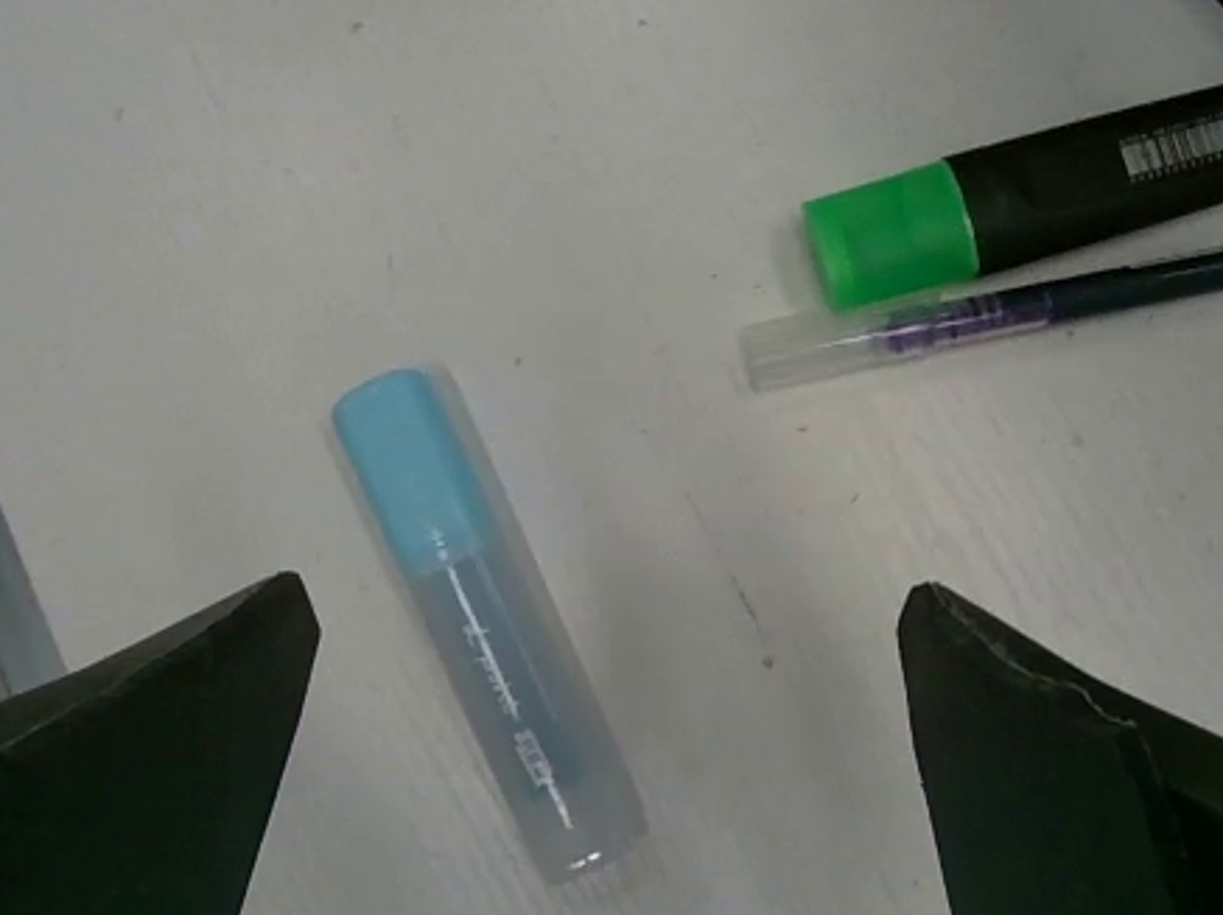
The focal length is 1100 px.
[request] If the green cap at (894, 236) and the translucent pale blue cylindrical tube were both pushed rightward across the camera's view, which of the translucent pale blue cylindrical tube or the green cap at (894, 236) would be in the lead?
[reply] The green cap
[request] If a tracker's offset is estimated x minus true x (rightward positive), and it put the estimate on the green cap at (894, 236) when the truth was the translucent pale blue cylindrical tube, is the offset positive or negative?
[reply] Positive
